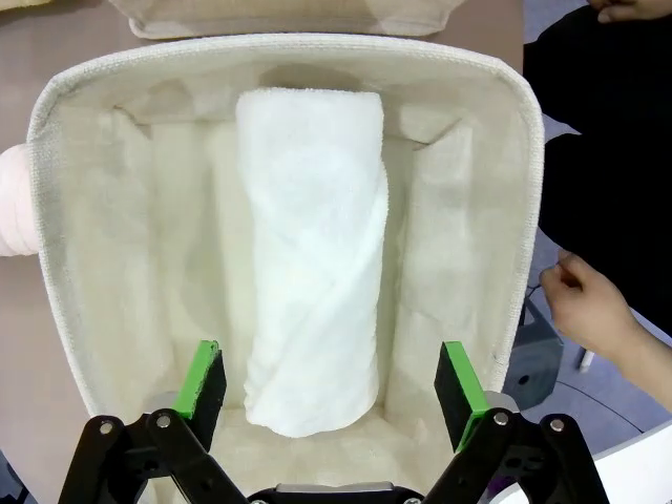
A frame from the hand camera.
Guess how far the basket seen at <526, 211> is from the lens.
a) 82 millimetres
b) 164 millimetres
b
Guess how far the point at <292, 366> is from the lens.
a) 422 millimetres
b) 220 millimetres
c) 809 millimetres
b
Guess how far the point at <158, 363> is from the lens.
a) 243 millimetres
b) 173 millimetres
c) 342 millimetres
a
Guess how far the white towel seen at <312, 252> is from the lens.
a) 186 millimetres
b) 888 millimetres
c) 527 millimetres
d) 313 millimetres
a
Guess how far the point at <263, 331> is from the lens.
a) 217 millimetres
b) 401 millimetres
a
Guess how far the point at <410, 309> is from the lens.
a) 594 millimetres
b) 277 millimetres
b
